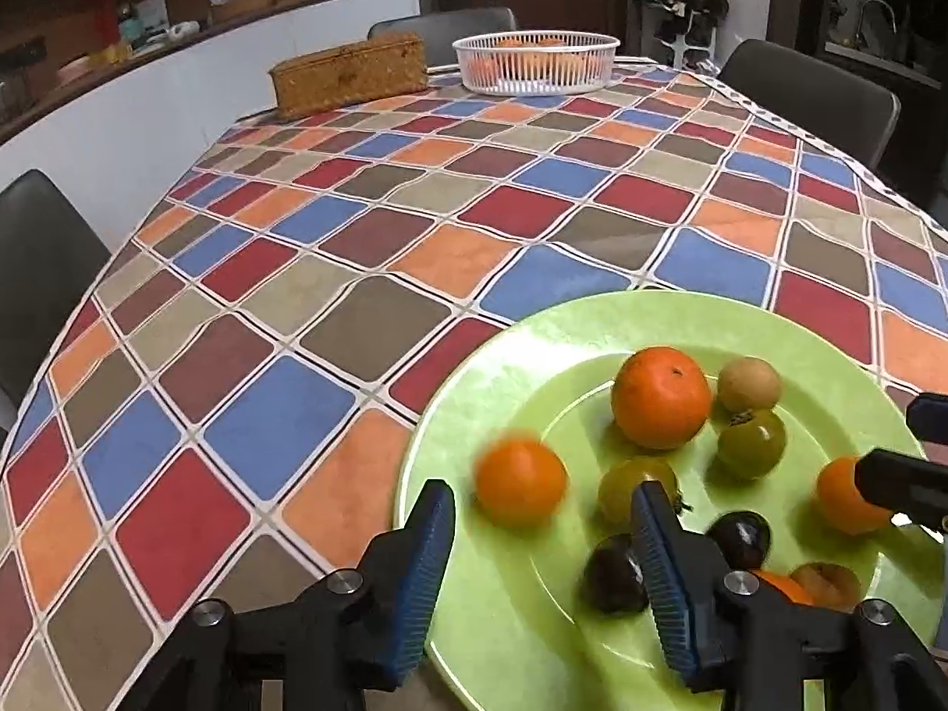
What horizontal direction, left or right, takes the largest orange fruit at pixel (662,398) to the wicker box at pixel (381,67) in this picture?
left
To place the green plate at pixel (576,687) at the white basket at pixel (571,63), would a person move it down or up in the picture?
up
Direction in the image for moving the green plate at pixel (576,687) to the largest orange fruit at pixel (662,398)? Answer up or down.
up
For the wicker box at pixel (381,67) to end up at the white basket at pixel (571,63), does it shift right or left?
right
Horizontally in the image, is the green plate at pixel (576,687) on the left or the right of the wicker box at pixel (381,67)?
right
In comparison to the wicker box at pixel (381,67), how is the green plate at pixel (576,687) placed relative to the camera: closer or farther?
closer
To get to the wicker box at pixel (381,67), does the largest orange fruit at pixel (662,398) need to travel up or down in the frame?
up
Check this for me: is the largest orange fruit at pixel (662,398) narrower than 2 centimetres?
No.
